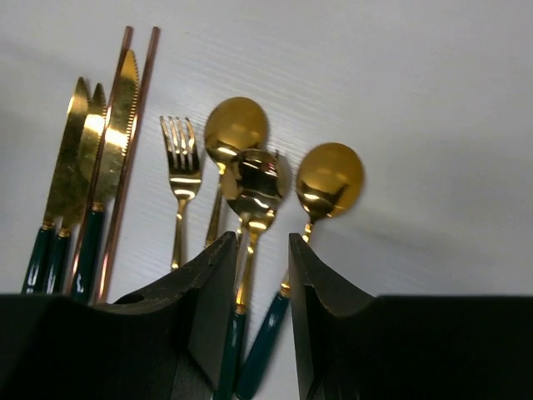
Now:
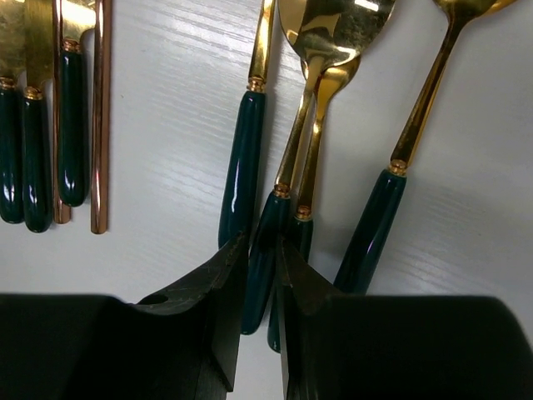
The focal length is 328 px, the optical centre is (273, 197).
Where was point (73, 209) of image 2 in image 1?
hidden
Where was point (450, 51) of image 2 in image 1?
[311, 229]
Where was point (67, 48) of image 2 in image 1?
[94, 208]
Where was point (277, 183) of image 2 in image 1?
hidden
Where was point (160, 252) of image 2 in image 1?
hidden
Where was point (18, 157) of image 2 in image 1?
[43, 272]
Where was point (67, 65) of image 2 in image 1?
[93, 216]
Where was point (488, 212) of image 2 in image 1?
hidden
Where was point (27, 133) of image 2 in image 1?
[55, 257]
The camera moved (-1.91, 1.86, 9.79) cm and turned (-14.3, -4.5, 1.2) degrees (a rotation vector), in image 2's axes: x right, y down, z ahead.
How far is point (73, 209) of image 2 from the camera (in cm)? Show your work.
Match in image 1: hidden, so can't triangulate
Estimated depth ≈ 19.1 cm
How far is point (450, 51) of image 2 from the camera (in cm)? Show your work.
Match in image 1: (311, 229)
Lens distortion: small
Corrected for the turn = (311, 229) rotated by (14.3, 4.5, -1.2) degrees = (338, 145)
Disparity in x = 338 - 450 = -112 px
Pixels from centre = 338 - 273 = 65 px
Depth = (focal length · move right - pixels from centre · move ahead) / disparity = (328 · (-1.91) - 65 · 9.79) / (-112) = (-626.48 - 636.35) / (-112) = -1262.83 / (-112) = 11.3 cm
